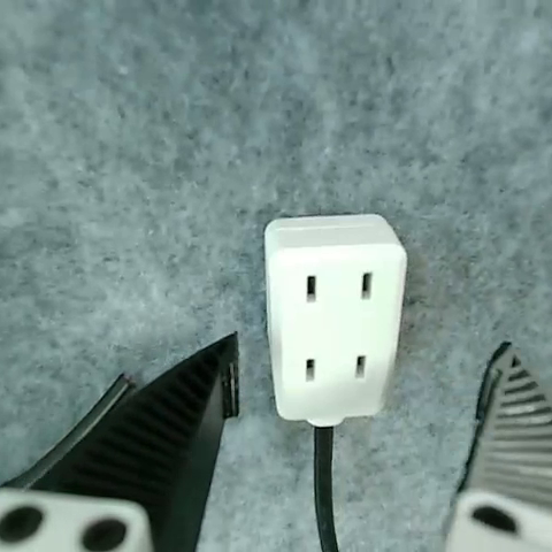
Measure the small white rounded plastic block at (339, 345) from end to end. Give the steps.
Physical span ≈ 5.1 cm
Edges: (334, 217), (342, 420)
Span in the image = √((342 - 334)² + (420 - 217)²) = 203 px
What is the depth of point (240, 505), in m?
0.17
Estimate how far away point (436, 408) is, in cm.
15.9
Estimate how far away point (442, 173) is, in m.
0.12
